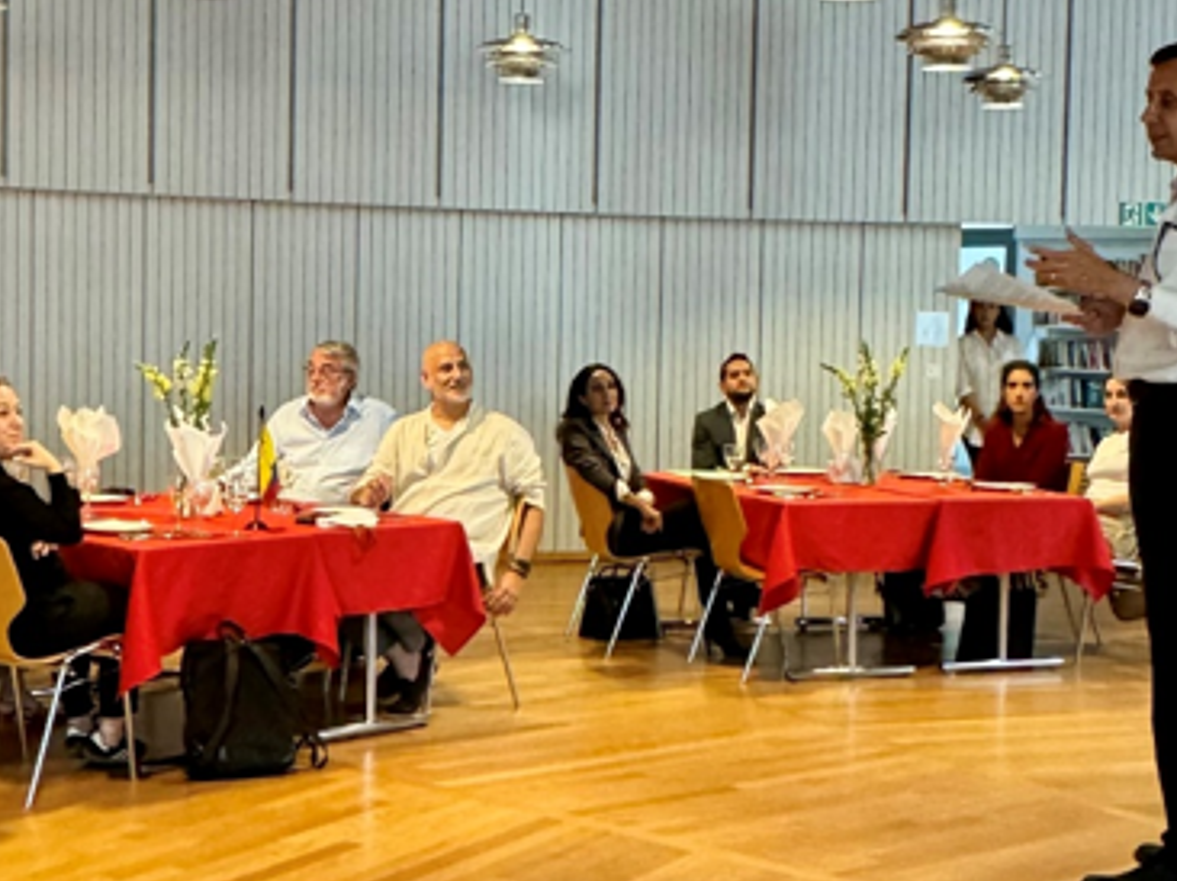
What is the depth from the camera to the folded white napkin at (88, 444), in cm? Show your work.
Edges: (88, 406), (88, 493)
Physical size across the line of sight ≈ 34.0 cm
Apparent size = 493 − 406 = 87 px
Focal length ≈ 2020 px
Distance from the camera = focal length × physical size / apparent size = 2020 × 34.0 / 87 = 789.4 cm
